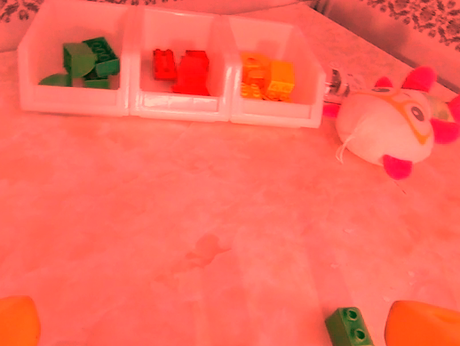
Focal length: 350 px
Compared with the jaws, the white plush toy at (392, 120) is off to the right.
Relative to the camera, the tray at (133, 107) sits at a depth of 410 mm.
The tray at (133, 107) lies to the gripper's left.
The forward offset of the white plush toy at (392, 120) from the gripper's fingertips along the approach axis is 329 mm.
